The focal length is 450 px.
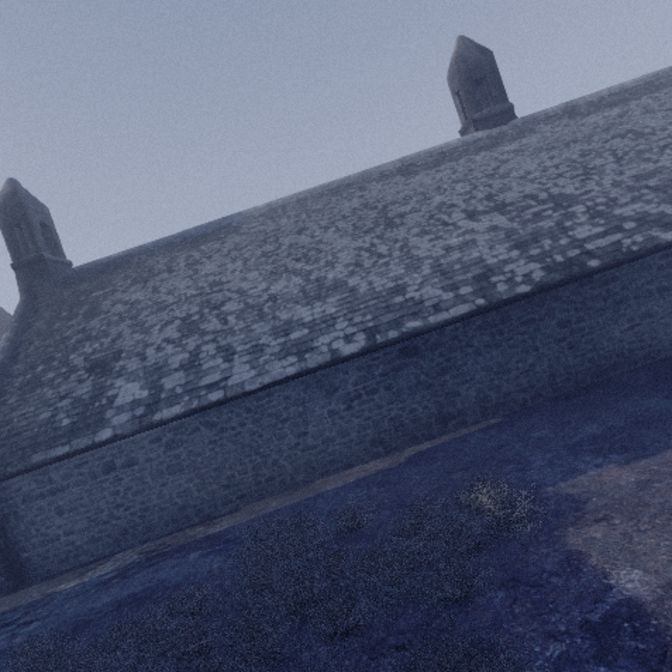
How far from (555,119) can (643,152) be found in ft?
13.8

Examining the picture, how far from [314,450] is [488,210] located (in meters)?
9.36

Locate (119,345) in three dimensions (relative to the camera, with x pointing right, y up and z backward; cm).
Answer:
(-673, -29, -1391)

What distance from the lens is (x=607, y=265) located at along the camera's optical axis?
11856mm

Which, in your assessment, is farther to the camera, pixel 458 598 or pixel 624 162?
pixel 624 162

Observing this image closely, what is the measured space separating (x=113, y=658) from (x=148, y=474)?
5.74 metres

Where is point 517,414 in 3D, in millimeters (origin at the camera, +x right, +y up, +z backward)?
(4660, -2014, -11671)

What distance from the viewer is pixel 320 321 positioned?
1272 centimetres

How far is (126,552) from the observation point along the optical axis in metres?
11.5

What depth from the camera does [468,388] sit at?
12.0 metres

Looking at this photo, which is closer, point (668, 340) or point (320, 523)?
point (320, 523)

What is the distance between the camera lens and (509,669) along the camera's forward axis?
4108mm

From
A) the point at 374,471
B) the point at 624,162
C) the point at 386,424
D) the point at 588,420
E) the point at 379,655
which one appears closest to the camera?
the point at 379,655

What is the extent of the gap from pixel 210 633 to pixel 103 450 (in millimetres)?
7010

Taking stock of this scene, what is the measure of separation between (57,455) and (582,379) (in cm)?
1382

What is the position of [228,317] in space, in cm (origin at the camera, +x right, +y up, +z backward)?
(-327, 57, -1369)

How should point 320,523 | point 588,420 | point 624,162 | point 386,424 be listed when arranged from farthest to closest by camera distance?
point 624,162, point 386,424, point 588,420, point 320,523

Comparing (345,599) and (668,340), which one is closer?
(345,599)

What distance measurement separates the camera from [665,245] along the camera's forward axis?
11896mm

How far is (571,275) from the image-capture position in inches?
466

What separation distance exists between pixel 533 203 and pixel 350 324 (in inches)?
289

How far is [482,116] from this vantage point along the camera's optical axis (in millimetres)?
18239

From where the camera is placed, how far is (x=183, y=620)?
269 inches
